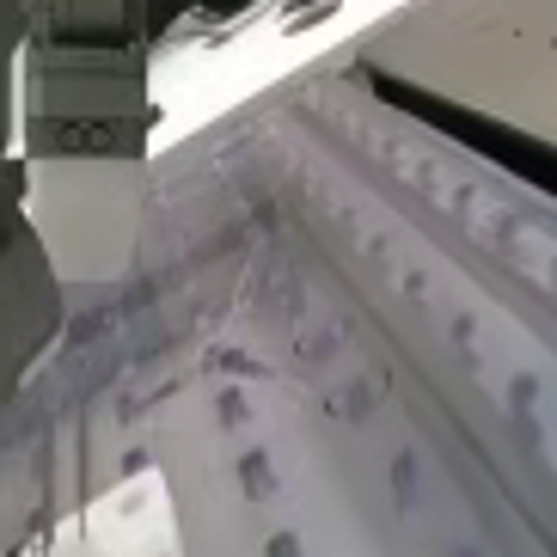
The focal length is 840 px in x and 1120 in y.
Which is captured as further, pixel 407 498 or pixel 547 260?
pixel 547 260

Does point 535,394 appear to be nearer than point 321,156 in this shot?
Yes

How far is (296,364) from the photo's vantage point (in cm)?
20.2

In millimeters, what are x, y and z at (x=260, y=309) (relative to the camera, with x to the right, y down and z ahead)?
(-5, 6, 230)

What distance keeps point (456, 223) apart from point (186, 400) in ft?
0.252

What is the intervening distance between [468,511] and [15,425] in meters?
0.143

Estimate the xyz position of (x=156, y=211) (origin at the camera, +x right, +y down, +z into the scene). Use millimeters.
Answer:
(-49, -20, 332)

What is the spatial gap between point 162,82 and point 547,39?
1.927ft

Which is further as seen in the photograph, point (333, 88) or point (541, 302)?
point (333, 88)

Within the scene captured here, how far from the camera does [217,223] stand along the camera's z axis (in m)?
0.293

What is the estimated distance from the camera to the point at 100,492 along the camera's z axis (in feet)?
0.633

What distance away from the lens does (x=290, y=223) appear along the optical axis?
265 mm

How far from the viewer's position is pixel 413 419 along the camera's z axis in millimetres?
168

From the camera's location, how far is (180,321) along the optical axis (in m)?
0.246

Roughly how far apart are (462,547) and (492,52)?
197mm

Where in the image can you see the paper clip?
[82, 468]

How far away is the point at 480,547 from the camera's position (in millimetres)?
138

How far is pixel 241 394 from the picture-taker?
0.658ft
